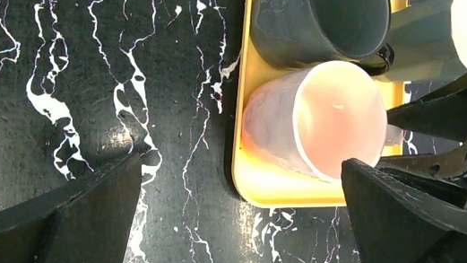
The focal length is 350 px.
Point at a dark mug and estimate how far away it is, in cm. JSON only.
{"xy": [324, 12], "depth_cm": 33.4}
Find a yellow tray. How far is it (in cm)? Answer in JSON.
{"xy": [263, 184], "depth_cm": 31.6}
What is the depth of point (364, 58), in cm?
26.6
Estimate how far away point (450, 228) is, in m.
0.075
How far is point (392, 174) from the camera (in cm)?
24.9
